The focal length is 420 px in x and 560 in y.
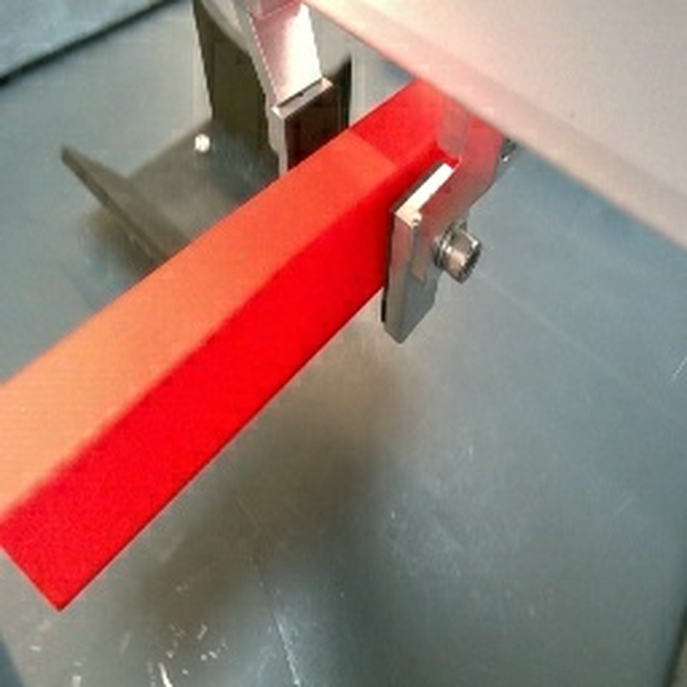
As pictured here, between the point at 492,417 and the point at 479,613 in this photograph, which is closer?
the point at 479,613

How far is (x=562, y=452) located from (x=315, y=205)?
0.145 m

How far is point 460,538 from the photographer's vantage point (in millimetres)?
172

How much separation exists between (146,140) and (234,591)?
0.790ft

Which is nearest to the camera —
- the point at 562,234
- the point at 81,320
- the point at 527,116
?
the point at 527,116

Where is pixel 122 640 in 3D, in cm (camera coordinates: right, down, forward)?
(-7.9, 8.3, 15.4)

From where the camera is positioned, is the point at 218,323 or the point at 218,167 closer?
the point at 218,323

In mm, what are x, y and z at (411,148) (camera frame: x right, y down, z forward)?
(25, -47, 136)

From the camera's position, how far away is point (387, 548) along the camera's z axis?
17.0cm

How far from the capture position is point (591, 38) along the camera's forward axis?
57 mm

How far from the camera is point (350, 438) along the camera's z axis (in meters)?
0.192

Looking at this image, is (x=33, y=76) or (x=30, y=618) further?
(x=33, y=76)

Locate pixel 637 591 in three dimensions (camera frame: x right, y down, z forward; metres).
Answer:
(0.118, 0.073, 0.163)

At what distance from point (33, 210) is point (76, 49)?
155mm

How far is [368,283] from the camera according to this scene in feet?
0.444

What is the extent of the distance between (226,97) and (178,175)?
49 millimetres

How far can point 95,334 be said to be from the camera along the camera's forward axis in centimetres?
10.2

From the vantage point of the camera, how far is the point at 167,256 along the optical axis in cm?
19.1

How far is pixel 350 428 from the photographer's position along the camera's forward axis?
0.194 metres

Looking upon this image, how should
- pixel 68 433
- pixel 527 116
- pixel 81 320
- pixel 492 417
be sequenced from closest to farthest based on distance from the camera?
pixel 527 116 < pixel 68 433 < pixel 492 417 < pixel 81 320

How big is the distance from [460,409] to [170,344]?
0.465 feet

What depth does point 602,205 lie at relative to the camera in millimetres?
267
